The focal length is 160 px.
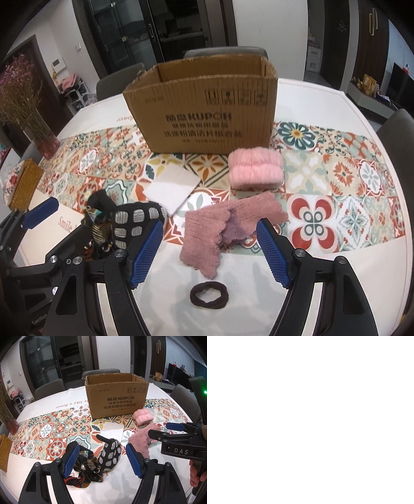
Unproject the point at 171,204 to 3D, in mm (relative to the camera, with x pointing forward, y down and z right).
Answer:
(246, 41, -61)

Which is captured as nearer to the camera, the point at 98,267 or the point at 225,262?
the point at 98,267

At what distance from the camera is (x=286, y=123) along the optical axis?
0.325 meters

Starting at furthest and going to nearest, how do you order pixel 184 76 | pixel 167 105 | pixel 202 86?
pixel 184 76 > pixel 167 105 > pixel 202 86

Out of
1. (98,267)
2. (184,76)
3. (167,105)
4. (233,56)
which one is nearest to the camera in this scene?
(98,267)

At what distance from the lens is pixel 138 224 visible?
7.49 inches

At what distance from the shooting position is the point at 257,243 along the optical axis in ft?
0.654

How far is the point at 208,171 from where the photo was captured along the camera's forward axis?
0.911 ft

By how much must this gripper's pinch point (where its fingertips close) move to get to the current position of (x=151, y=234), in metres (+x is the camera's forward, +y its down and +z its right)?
(-0.036, 0.000, -0.038)

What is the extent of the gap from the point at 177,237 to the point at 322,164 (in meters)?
0.289

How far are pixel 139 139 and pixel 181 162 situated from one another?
0.156 m

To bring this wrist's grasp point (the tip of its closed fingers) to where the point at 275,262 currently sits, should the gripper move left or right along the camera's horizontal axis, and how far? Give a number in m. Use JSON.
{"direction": "right", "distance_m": 0.036}

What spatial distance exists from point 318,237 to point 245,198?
13.4 cm

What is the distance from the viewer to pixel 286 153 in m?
0.276

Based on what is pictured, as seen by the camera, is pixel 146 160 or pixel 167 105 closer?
pixel 167 105

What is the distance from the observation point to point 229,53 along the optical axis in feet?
1.663

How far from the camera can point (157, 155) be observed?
32.1 cm

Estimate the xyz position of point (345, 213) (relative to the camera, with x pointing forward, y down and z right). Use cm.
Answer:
(19.1, 5.9, 22.7)

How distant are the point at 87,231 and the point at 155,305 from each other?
151mm

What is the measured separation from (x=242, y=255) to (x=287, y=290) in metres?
0.084

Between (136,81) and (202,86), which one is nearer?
(202,86)

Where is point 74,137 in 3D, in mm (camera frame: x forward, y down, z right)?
(487, -174, -576)

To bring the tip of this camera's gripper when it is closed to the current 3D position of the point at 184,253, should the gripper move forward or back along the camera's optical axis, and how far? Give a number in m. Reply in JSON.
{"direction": "forward", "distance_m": 0.064}

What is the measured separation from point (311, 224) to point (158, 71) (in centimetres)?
41.9

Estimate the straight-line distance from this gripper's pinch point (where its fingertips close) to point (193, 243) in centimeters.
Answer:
8.5

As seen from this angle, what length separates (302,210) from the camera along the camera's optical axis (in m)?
0.212

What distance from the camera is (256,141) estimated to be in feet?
0.808
